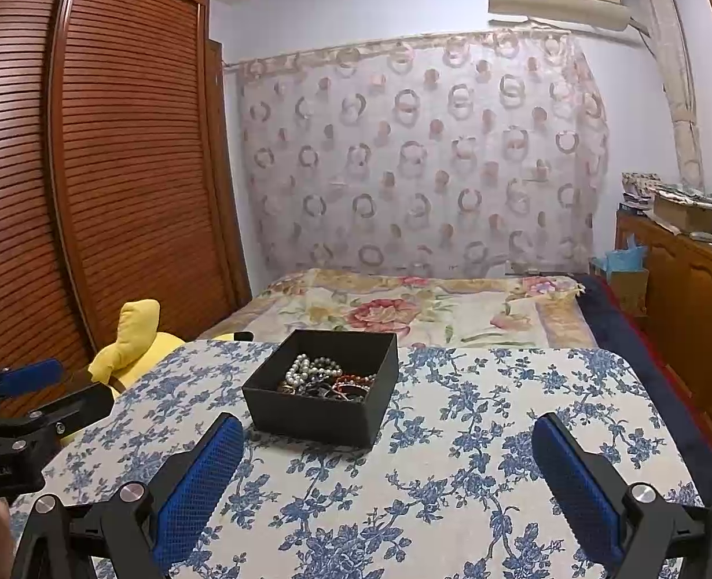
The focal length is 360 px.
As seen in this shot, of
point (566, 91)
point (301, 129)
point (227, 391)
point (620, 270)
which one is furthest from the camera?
point (301, 129)

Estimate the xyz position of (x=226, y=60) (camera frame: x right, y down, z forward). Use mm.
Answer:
(-966, -1658, 2066)

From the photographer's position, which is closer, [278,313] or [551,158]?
[278,313]

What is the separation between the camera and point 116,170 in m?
0.86

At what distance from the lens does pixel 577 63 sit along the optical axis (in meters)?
1.52

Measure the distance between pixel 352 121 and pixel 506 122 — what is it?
0.92 meters

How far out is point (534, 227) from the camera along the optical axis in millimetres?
1945

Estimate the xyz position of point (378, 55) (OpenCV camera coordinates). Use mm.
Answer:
(105, -1440, 1844)

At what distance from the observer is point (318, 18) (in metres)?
1.84

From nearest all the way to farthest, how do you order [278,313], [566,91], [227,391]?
[227,391] → [278,313] → [566,91]

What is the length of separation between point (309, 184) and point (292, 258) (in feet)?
1.72

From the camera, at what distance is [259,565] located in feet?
0.64

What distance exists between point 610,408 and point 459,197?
1.90 meters

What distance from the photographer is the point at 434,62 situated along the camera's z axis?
1782 millimetres

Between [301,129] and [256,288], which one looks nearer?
[301,129]

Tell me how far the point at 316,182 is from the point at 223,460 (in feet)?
7.36

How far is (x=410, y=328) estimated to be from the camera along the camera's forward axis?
114.1 centimetres

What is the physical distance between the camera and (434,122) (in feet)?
6.27

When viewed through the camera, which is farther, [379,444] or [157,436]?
[157,436]

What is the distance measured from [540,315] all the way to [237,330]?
1026 millimetres

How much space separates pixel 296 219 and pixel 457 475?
2.21m

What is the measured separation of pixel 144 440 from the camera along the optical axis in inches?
13.27

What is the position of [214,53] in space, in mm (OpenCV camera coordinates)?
(-993, -1615, 1903)
